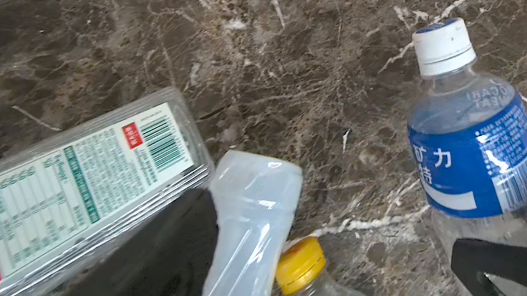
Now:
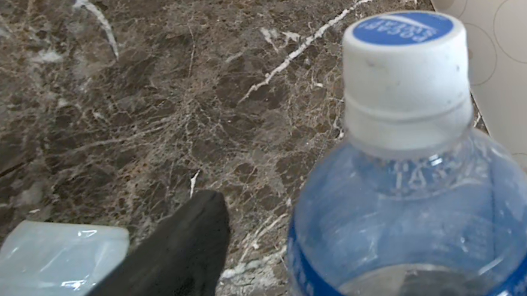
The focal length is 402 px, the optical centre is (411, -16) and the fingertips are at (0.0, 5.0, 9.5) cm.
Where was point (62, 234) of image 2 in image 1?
[257, 162]
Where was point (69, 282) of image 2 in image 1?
[265, 201]
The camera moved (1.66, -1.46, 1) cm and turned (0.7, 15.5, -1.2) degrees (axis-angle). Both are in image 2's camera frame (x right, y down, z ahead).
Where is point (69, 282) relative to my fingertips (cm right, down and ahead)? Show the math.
In image 1: (265, 201)
Lens distortion: small
Corrected for the turn = (265, 201) rotated by (-0.7, -15.5, 1.2) degrees = (117, 237)
Parallax in x = 117 − 69 = 48 px
Pixels from centre = 117 − 411 = -294 px
Depth = (focal length × move right − pixels from centre × move ahead) / parallax = (402 × 1.66 − (-294) × 1) / 48 = (667.32 − (-294)) / 48 = 961.32 / 48 = 20.0 cm
Right of the camera ≈ -17.0 cm
Down from the camera ≈ 13.9 cm
Offset = (right, down, depth) − fingertips = (-17.0, 13.9, 20.0) − (0.0, 5.0, 9.5) = (-17.0, 8.9, 10.5) cm
Between the fingers? no
